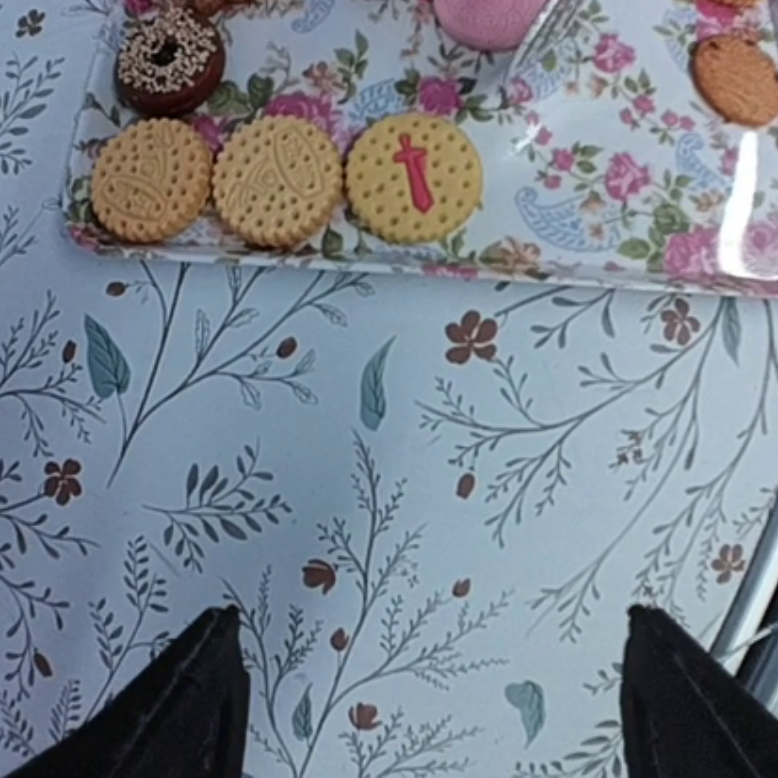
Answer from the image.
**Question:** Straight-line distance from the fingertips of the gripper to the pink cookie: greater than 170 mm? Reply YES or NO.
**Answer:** YES

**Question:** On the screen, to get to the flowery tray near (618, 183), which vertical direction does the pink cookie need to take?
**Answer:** down

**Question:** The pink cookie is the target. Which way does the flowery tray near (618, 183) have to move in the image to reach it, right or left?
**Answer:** left

